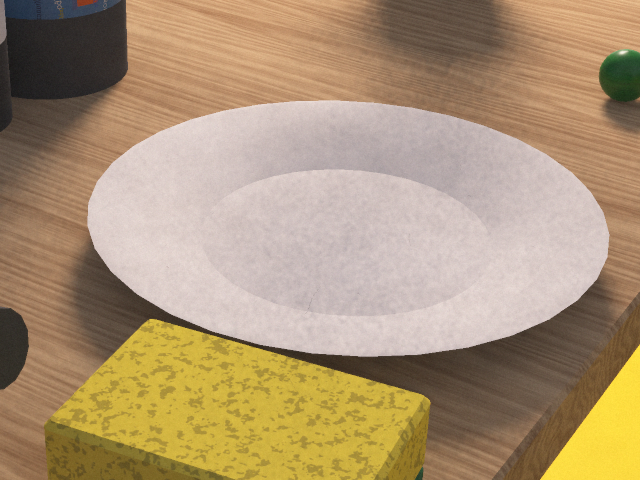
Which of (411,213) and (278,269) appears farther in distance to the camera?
(411,213)

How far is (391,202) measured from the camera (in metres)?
0.563

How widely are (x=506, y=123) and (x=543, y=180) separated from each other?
8.6 cm

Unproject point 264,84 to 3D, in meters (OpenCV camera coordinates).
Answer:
(-0.027, -0.076, 0.671)

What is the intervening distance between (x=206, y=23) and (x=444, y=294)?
293 millimetres

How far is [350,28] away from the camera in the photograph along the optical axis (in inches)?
29.16

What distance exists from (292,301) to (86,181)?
0.129 metres

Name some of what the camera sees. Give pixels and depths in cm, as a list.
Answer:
- plate [348, 228]: 54.3 cm

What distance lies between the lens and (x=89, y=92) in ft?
2.139

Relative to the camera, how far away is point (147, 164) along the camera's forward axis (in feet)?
1.838

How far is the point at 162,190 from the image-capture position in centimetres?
54.8

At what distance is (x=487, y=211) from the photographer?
0.556m

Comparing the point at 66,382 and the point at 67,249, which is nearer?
the point at 66,382

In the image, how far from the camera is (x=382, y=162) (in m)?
0.589

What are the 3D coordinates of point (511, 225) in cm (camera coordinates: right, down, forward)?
(7.6, -0.6, 54.3)

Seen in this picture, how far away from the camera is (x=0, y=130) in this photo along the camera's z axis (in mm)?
613

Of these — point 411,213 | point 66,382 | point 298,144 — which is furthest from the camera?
point 298,144

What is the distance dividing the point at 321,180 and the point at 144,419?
0.694ft
